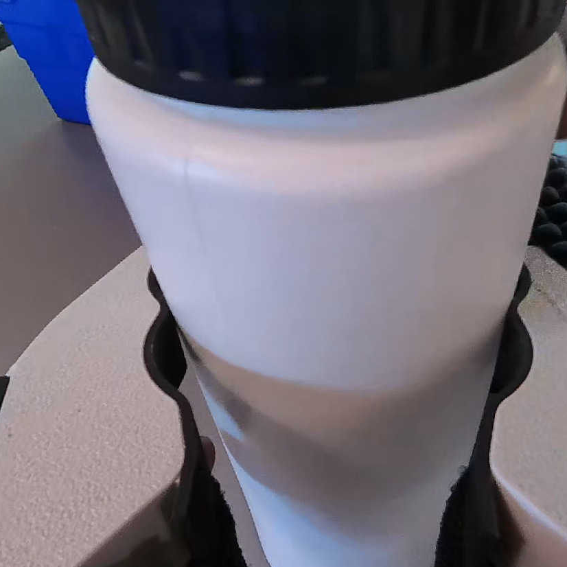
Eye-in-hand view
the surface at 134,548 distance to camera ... 67 mm
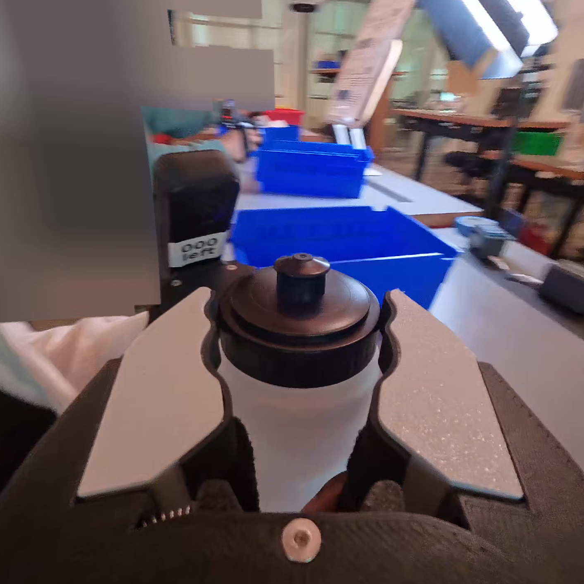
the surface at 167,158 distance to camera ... 172 mm
